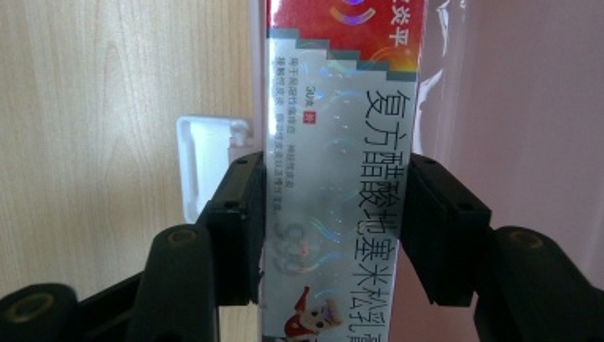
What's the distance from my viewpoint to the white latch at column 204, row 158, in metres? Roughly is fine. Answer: I'd estimate 0.13 metres.
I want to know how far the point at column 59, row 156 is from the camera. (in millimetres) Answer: 225 millimetres, roughly.
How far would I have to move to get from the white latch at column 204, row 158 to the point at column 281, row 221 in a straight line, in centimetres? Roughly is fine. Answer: Somewhere around 6 centimetres.
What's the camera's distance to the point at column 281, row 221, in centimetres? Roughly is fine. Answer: Around 9 centimetres.
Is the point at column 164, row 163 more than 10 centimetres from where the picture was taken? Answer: yes
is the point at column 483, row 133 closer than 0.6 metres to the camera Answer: yes
